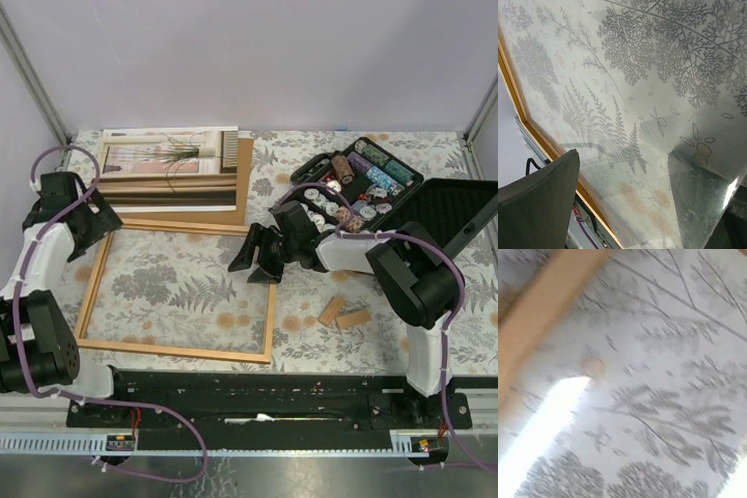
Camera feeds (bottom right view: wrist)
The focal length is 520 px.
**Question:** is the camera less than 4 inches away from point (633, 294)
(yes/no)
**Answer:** No

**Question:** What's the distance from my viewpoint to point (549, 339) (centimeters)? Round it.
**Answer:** 24

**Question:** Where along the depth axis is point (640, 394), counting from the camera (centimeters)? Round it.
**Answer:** 25

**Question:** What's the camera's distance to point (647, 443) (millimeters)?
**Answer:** 260

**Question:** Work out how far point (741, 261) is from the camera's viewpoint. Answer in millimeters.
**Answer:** 248

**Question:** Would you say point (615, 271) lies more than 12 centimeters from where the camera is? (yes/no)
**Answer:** Yes

